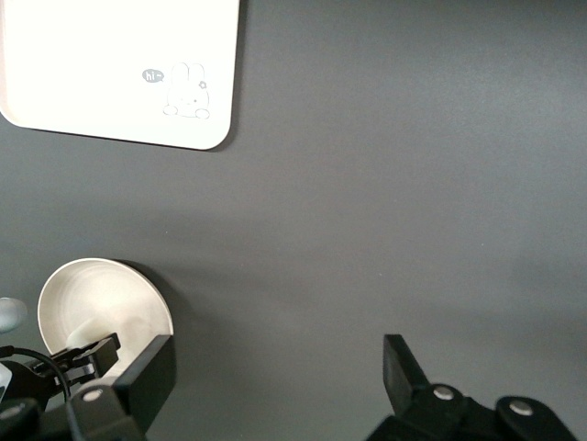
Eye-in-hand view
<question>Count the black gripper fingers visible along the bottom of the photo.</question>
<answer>Two gripper fingers</answer>
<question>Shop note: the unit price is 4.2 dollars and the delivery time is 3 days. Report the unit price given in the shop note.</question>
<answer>The unit price is 4.2 dollars.</answer>
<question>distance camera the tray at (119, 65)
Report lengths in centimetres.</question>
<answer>42.8cm.</answer>
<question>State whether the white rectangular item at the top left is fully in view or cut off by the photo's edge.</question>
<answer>It is cut off by the photo's edge.</answer>
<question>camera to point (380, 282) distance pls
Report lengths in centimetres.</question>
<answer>44.8cm.</answer>
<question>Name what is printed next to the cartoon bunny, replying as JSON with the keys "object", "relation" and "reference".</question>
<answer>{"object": "speech bubble", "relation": "next to", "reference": "cartoon bunny"}</answer>
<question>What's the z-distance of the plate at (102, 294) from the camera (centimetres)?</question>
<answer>49.5cm.</answer>
